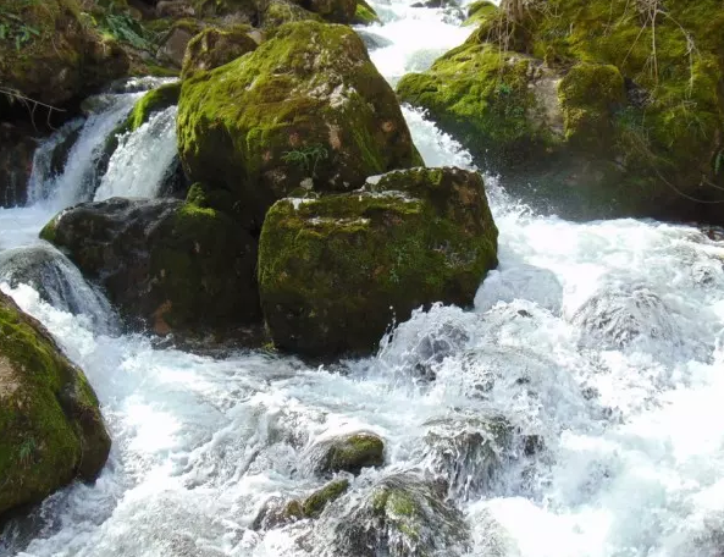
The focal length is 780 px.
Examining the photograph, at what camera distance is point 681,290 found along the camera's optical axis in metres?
7.05

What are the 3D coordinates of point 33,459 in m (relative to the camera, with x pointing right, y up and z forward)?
(-2.08, -1.15, 4.78)

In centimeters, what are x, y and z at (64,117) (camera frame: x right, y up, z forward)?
(-445, 238, 1168)

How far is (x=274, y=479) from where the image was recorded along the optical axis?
16.6ft

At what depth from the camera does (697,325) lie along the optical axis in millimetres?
6562

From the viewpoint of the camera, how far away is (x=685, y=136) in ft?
29.6

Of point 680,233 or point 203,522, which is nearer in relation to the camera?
point 203,522

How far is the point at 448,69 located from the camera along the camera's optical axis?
10.7 m

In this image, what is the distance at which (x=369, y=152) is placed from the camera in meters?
7.83

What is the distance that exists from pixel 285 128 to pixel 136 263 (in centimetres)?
199

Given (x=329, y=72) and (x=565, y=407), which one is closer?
(x=565, y=407)

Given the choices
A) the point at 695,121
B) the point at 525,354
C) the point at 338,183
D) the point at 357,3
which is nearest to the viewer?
the point at 525,354

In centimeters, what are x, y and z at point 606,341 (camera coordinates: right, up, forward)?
(201, -53, 649)

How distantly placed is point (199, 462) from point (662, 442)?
3.16m

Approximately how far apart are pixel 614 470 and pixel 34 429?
3722 mm

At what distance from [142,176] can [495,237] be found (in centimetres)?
457

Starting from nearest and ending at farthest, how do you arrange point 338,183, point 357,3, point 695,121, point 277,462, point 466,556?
point 466,556
point 277,462
point 338,183
point 695,121
point 357,3

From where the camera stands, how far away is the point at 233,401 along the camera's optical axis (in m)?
6.13

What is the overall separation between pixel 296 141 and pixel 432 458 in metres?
3.76

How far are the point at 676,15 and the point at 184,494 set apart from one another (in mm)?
8368

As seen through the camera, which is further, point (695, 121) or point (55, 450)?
point (695, 121)

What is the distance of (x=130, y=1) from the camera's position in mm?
16907

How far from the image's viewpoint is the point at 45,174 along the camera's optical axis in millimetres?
10812
